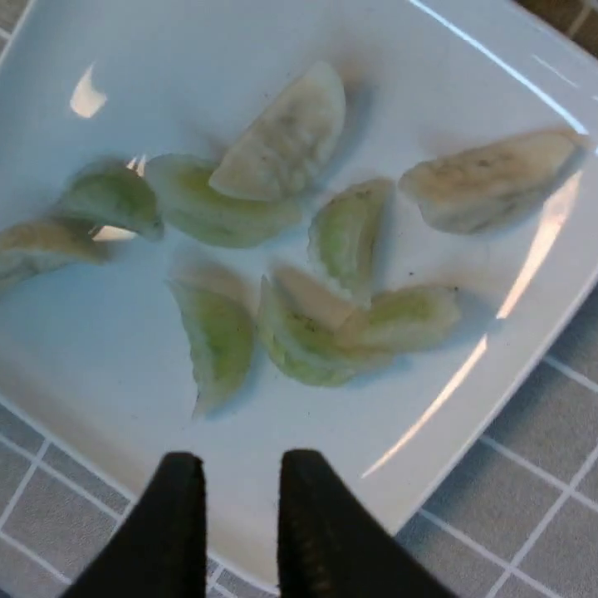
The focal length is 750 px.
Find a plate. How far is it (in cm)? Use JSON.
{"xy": [133, 80], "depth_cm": 32.2}
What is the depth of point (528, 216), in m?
0.281
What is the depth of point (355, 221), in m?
0.293
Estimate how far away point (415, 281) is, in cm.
29.7
